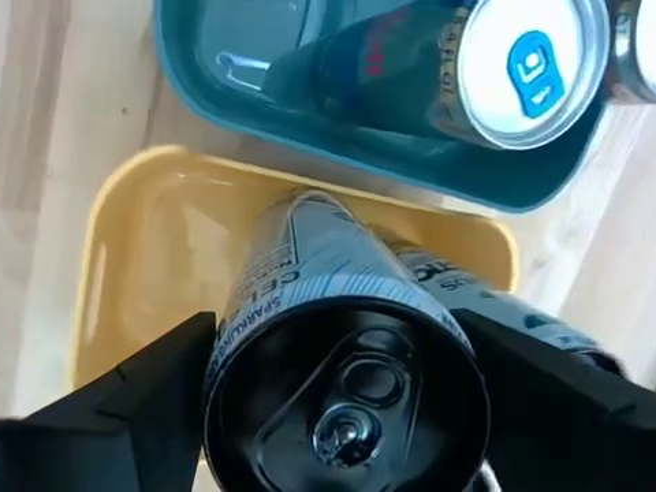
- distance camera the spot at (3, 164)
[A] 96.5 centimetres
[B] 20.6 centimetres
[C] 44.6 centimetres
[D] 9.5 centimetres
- B
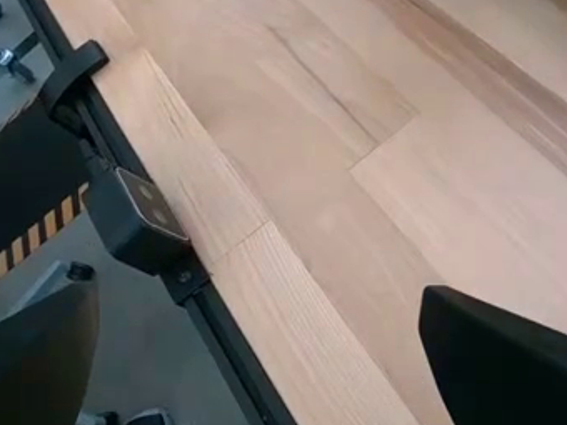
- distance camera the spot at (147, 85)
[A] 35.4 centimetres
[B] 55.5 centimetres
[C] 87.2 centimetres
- A
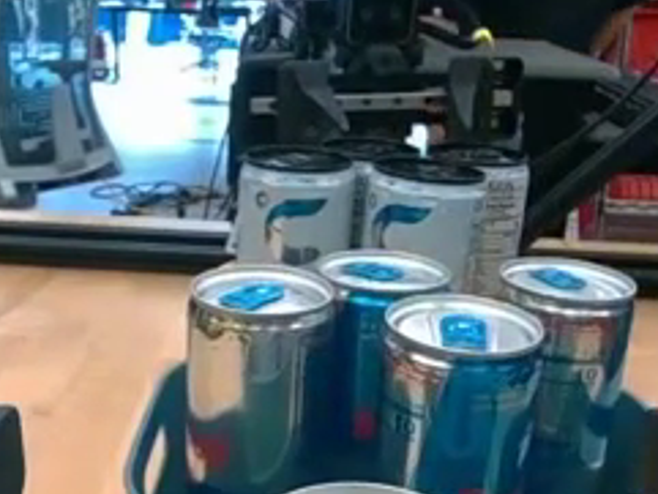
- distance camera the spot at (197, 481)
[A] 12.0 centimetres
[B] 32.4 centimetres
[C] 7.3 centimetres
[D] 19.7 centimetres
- B
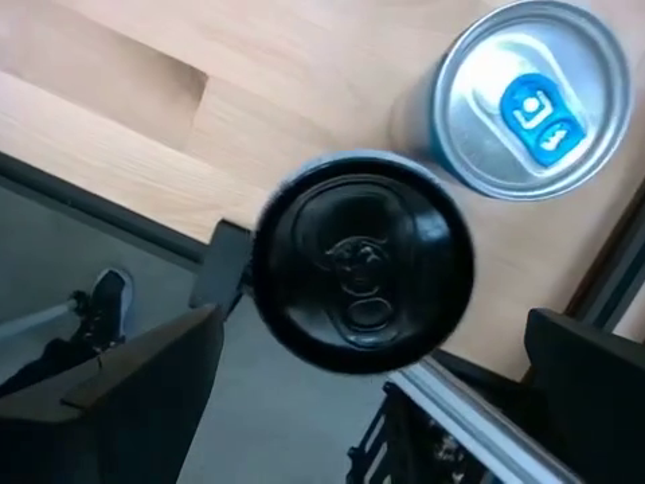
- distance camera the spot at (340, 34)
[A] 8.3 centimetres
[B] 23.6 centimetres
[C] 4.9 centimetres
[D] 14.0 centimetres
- B
